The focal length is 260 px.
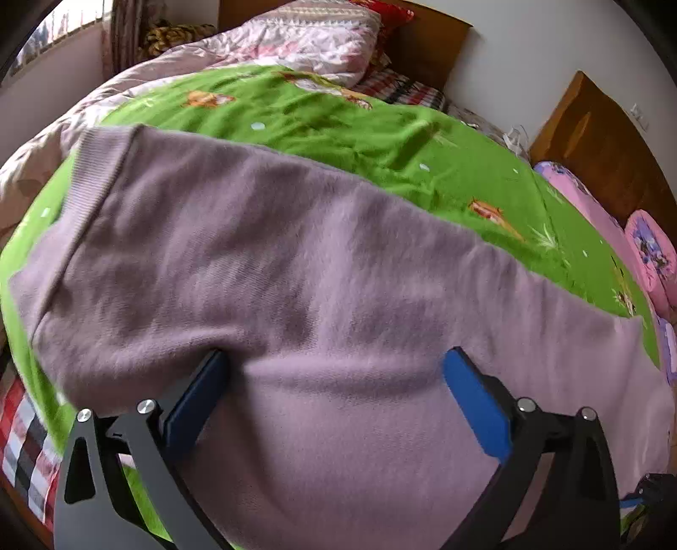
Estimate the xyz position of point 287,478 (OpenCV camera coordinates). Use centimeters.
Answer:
(-2.1, 8.0, 8.2)

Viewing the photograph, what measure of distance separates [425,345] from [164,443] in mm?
113

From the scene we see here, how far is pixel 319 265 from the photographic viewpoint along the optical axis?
0.400ft

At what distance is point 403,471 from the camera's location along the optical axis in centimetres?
8.9

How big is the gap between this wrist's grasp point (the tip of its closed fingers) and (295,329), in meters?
0.030

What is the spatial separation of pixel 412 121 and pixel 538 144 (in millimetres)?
1416

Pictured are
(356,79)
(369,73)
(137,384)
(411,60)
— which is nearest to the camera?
(137,384)

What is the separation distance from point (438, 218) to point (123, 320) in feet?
0.582

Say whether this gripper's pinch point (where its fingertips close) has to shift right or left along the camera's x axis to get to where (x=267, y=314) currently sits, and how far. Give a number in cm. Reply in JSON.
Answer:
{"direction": "left", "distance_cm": 3.0}

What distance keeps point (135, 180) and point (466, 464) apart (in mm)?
227

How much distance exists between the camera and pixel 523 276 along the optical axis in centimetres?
14.6

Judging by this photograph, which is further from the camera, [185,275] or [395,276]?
[395,276]

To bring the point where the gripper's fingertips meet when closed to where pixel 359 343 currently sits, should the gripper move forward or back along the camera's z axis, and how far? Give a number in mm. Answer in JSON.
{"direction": "back", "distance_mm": 20}

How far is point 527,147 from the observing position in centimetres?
112.4

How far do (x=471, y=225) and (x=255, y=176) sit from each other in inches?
6.73

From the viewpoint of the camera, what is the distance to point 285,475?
83 millimetres

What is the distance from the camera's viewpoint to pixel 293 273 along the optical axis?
118mm

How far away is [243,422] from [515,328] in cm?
15.4

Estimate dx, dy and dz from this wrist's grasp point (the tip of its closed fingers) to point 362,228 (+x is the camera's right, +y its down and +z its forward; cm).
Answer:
(1.3, -6.1, 0.2)

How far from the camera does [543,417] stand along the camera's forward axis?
0.183 feet

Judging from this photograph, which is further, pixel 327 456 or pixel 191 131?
pixel 191 131

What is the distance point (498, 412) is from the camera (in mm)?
67

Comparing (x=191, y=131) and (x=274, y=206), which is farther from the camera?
(x=191, y=131)

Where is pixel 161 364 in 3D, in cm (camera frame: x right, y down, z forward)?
(-7.4, 3.6, 8.8)

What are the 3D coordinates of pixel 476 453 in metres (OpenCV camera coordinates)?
(0.069, 0.086, 0.095)

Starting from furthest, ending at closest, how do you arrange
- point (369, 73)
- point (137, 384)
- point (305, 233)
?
point (369, 73), point (305, 233), point (137, 384)

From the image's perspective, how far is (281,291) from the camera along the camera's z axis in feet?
0.375
